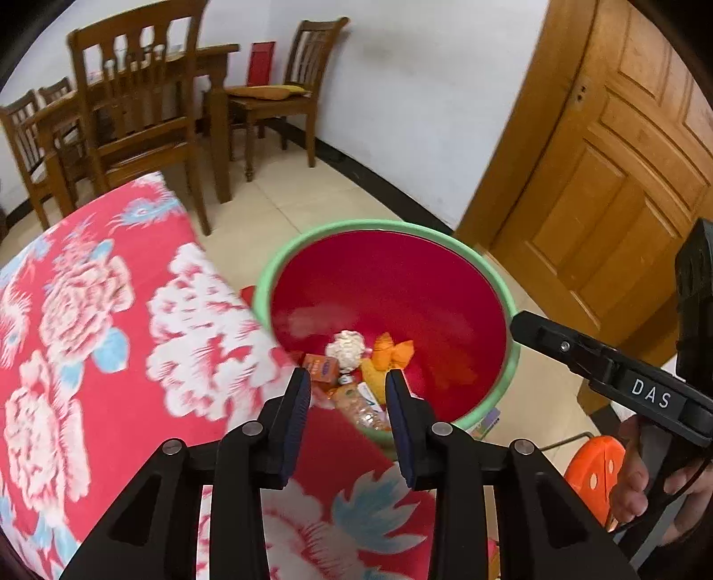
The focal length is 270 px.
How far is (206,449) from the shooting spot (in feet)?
0.227

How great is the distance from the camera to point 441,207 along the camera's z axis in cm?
107.5

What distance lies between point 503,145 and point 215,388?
1.025 meters

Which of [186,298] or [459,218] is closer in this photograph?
[186,298]

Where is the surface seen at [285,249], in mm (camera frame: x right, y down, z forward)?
(-62, -53, 255)

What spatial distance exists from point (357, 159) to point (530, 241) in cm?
96.4

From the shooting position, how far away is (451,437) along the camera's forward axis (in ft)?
0.235

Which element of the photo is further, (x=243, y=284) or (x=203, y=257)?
(x=243, y=284)

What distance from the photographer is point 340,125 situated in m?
1.290

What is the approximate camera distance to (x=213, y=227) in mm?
1029

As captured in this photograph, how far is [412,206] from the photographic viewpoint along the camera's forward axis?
1.190 meters

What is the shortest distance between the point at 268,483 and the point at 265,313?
155 millimetres

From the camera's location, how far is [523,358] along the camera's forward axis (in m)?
0.873

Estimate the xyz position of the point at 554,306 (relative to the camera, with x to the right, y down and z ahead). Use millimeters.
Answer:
(944, 5, 1019)

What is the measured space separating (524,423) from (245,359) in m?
0.918

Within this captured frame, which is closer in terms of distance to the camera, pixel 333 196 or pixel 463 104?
pixel 463 104

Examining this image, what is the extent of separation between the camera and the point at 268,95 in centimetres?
102.3

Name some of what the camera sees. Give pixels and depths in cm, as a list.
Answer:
- red bin (481, 259): 27.6 cm
